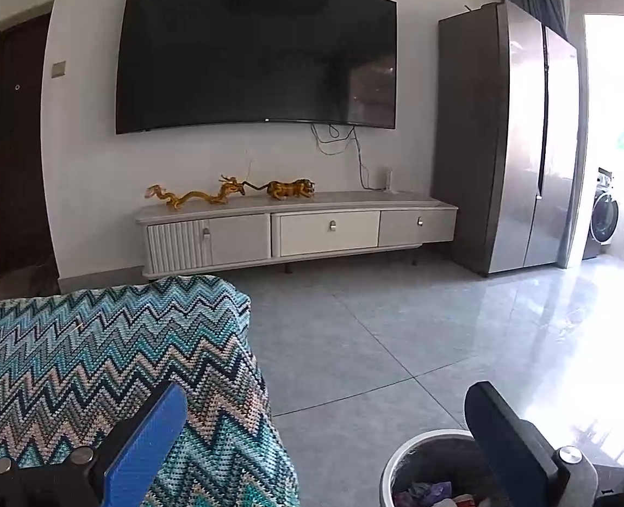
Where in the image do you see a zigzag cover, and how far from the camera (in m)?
(76, 399), 0.27 meters

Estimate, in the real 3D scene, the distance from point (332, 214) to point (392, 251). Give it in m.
0.63 meters.

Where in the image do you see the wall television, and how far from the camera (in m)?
(256, 54), 1.51 meters

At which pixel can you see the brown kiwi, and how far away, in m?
I don't see any brown kiwi in this image.

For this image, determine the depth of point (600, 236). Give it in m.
2.28 meters.

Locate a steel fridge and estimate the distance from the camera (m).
(510, 133), 1.55 meters

